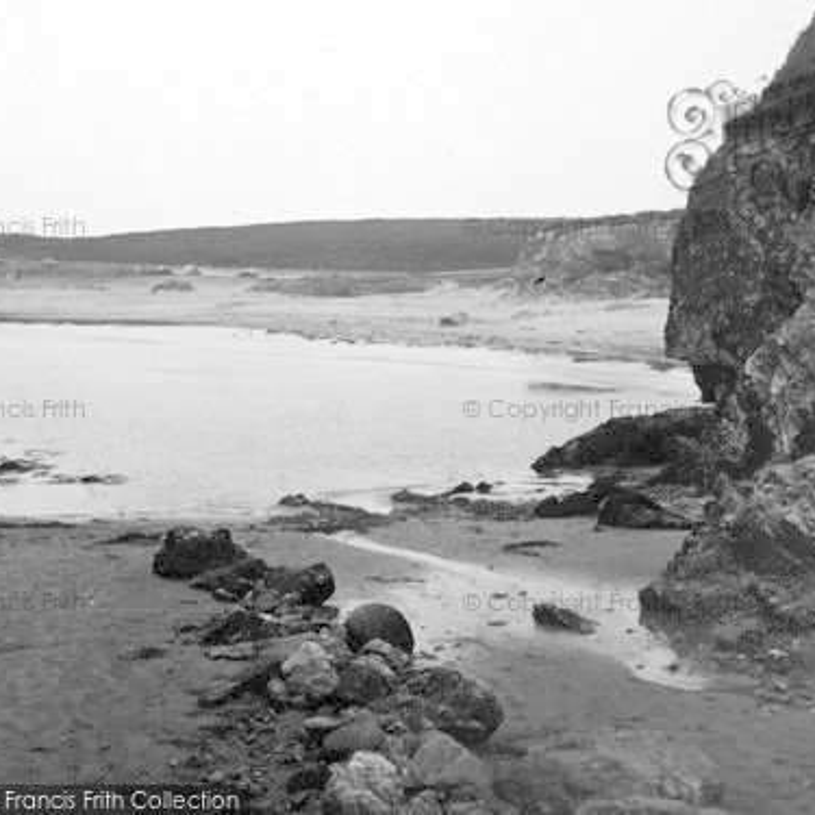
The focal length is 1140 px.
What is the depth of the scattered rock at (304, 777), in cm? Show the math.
Opposite edges: (287, 781), (327, 775)
Actual size ≈ 29.6 cm
Size in the image = √((327 − 287)² + (781 − 775)²) = 40 px
Depth = focal length × actual size ÷ size in the image = 1140 × 29.6 ÷ 40 = 843.6 cm
